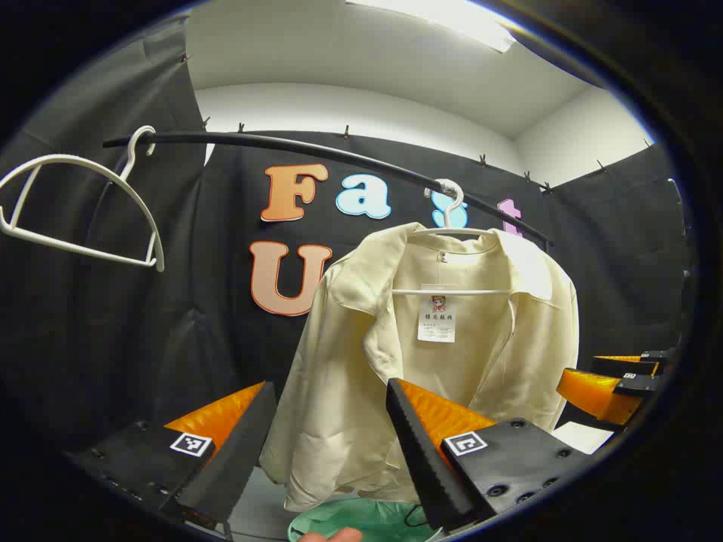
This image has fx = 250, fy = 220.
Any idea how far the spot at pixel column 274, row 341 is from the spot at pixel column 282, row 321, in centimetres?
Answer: Approximately 9.0 centimetres.
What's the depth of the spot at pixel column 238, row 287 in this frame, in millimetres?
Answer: The depth is 861 millimetres.
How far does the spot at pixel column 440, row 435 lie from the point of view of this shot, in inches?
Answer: It's roughly 3.0 inches from the lens.
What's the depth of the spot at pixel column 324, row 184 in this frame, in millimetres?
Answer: About 981 millimetres from the camera.
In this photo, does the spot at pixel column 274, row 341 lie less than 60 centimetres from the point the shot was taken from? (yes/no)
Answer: no
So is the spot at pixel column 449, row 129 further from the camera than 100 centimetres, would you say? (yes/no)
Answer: yes
